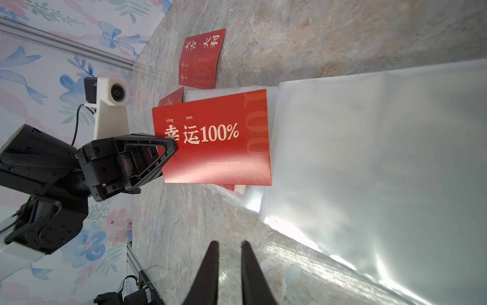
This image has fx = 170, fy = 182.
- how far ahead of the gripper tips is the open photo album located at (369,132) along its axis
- approximately 2.5 inches
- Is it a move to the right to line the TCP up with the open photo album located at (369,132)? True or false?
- true
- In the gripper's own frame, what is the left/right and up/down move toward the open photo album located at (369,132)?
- right 4.1 inches; up 1.7 inches
